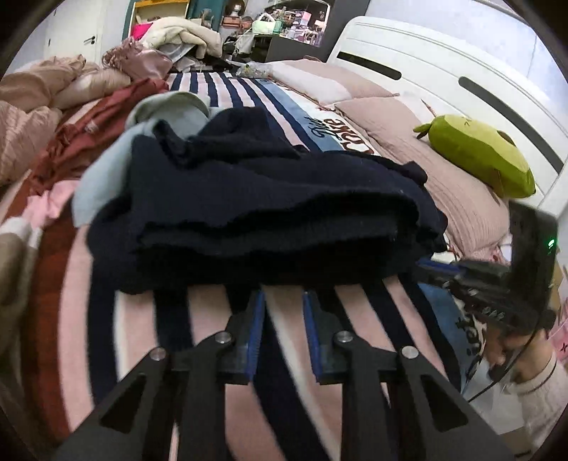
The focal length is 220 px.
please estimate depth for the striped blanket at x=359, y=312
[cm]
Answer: That's 20.0 cm.
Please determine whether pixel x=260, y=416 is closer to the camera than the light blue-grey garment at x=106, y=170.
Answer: yes
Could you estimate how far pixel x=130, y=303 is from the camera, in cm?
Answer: It's roughly 14.7 cm from the lens.
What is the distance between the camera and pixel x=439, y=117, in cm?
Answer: Estimated at 42.2 cm.
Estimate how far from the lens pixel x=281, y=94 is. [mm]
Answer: That's 700 mm.
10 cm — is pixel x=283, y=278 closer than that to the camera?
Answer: no
